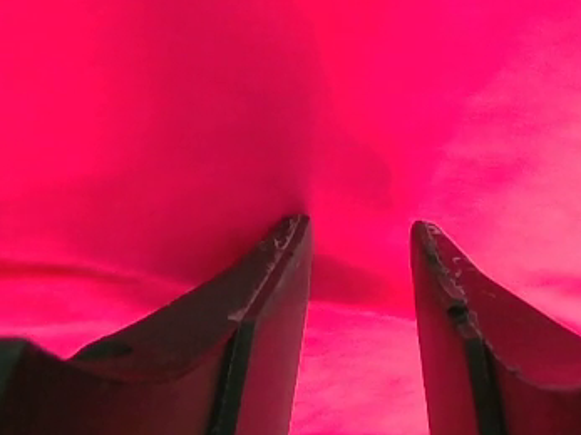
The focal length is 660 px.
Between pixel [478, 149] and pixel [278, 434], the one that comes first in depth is pixel [278, 434].
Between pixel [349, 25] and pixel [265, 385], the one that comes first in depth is pixel [265, 385].
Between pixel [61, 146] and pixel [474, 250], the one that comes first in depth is pixel [61, 146].
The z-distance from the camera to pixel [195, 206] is 15 cm.
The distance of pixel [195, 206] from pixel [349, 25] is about 5 cm.
